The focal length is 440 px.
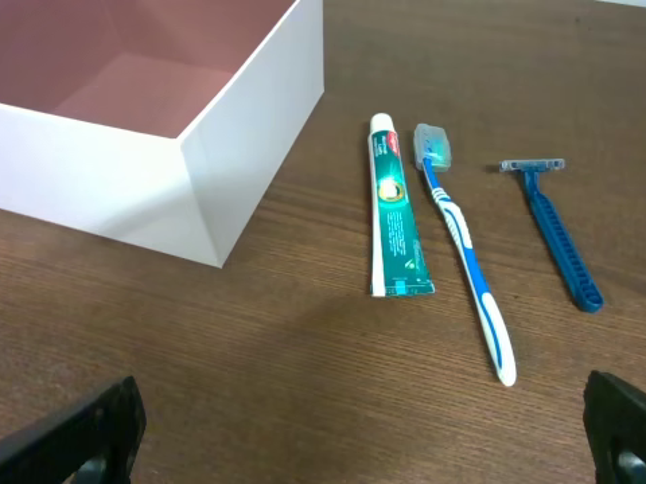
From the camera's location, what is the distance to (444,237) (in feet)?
0.886

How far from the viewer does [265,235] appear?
273mm

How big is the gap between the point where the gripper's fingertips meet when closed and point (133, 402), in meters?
0.046

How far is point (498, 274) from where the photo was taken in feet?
0.826

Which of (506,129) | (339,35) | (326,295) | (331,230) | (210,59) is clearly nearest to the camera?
(326,295)

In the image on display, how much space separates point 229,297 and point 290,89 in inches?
5.55

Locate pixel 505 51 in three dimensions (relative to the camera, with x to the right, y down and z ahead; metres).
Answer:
(0.178, -0.185, 0.411)

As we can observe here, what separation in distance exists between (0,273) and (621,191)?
1.308 ft

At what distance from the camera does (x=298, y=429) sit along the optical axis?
0.202 m

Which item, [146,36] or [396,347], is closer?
[396,347]

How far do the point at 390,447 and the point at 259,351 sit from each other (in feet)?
0.260

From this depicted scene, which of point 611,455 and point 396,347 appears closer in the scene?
point 611,455

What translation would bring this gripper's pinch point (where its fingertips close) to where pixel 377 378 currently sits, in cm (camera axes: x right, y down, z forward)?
(2.1, 3.3, 12.1)

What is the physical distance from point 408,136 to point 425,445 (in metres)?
0.222

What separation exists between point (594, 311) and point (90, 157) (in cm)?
26.9

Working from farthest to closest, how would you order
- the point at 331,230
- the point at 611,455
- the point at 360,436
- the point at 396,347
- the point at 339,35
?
the point at 339,35, the point at 331,230, the point at 396,347, the point at 360,436, the point at 611,455

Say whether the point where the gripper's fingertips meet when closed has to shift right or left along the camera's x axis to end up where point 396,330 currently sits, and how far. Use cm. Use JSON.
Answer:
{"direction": "right", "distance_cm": 3.3}

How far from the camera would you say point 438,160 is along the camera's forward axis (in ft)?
0.988

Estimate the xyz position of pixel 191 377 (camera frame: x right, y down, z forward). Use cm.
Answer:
(-6.4, 6.6, 21.9)

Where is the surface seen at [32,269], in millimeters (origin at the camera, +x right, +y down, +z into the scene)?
(-166, 16, 262)

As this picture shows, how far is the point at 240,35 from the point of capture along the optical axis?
35.2cm

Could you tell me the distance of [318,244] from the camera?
269 mm

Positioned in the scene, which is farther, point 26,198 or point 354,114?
point 354,114

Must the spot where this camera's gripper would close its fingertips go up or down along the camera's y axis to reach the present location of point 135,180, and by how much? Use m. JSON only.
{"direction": "up", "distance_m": 0.063}

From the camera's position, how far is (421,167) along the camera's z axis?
0.303 meters

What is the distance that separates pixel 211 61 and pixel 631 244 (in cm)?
35.3

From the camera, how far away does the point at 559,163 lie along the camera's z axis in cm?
29.2
